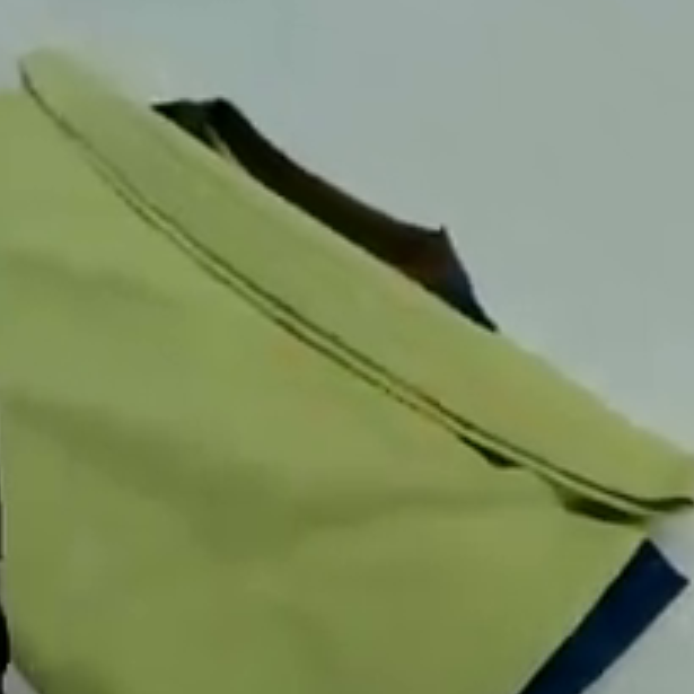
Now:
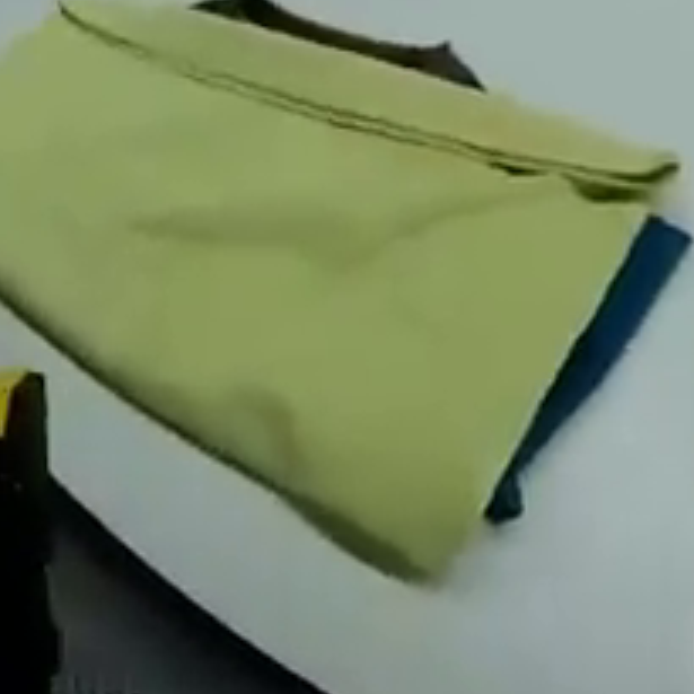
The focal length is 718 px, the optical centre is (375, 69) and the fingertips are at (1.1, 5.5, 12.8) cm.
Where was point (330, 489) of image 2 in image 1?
out of view
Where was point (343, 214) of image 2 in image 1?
[270, 469]
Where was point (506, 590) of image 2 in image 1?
out of view
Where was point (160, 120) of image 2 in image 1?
[91, 262]
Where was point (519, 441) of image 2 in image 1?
out of view
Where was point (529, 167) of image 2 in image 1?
[509, 456]
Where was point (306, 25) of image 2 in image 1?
[279, 164]
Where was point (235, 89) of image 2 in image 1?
[178, 241]
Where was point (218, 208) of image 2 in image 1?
[128, 414]
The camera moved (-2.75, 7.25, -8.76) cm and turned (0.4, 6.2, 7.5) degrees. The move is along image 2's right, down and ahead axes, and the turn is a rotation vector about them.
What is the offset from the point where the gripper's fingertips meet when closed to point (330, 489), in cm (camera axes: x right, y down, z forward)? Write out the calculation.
Same point in image 1: out of view, so can't triangulate
Depth ≈ 18.2 cm
Right of the camera ≈ -1.3 cm
Down from the camera ≈ 12.2 cm
From the fingertips = (right, down, depth) − fingertips = (-1.3, 12.2, 18.2) − (1.1, 5.5, 12.8) = (-2.4, 6.7, 5.4) cm
Is that point where the fingertips would close? no
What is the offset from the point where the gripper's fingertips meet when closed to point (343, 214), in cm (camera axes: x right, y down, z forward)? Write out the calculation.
Same point in image 1: (270, 469)
Lens distortion: too large to triangulate
Depth ≈ 27.5 cm
Right of the camera = (x − centre x) × depth ÷ focal length = (343 − 375) × 27.5 ÷ 718 = -1.2 cm
Down from the camera = (y − centre y) × depth ÷ focal length = (214 − 69) × 27.5 ÷ 718 = 5.6 cm
From the fingertips = (right, down, depth) − fingertips = (-1.2, 5.6, 27.5) − (1.1, 5.5, 12.8) = (-2.3, 0.1, 14.7) cm
Is that point where the fingertips would close? no
